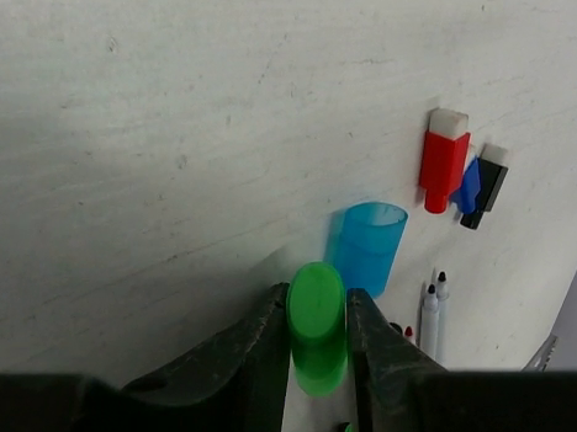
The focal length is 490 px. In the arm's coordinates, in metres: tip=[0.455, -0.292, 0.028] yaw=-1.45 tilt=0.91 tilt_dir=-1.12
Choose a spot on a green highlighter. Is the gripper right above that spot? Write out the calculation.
Green highlighter: at (316, 293)
Spot straight below the gripper: (295, 284)
Offset right in the image ≈ -0.009 m (measured in the arm's xy plane; from this camera angle, the point appears right of the landing spot)
Offset up in the image ≈ 0.012 m
Image right, in the arm's axes = (cos(yaw), sin(yaw)) = (cos(-1.45), sin(-1.45)) = (0.121, -0.993)
Image up, in the arm's axes = (-sin(yaw), cos(yaw)) = (0.993, 0.121)
Move = offset right × image right + offset up × image up = -0.009 × (0.121, -0.993) + 0.012 × (0.993, 0.121) = (0.011, 0.010) m
Goal = tip + move = (0.455, -0.292) + (0.011, 0.010) = (0.466, -0.282) m
Distance to move = √(0.011² + 0.010²) = 0.015 m
Lined up (within 0.02 m)? 0.015 < 0.02, so yes
